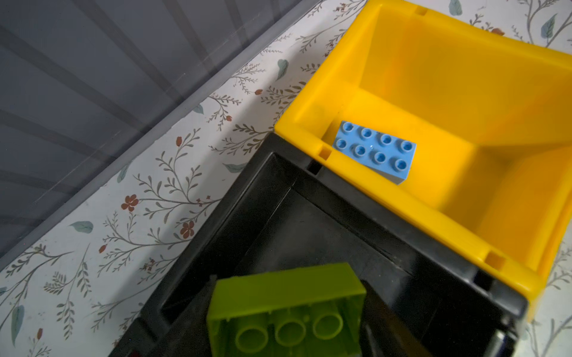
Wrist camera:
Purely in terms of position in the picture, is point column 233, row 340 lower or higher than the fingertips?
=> Lower
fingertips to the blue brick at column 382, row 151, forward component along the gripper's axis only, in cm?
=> 9.3 cm
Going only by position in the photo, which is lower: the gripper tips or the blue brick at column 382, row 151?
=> The gripper tips
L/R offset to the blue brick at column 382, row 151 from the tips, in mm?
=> Right by 79 mm
